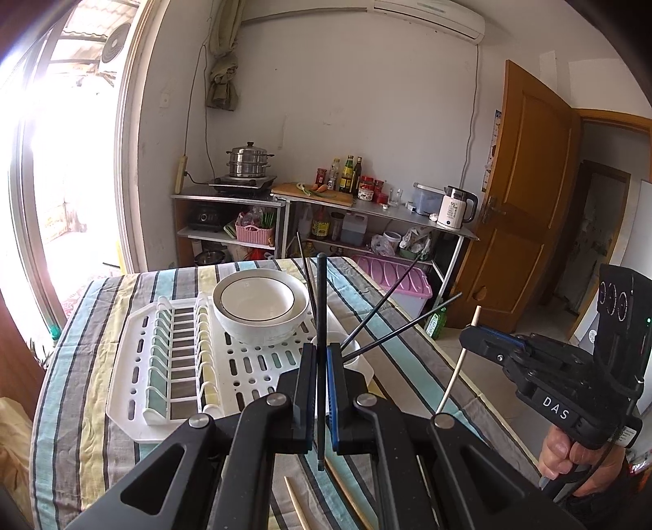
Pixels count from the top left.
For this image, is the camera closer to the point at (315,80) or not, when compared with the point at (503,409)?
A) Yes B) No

B

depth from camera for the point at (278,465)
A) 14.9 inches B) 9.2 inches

B

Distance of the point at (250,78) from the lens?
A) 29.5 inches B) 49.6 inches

B

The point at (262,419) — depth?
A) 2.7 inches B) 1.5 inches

A

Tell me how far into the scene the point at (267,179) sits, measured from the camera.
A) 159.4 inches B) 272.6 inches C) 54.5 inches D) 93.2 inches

C

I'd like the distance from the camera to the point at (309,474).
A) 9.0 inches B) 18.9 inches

A

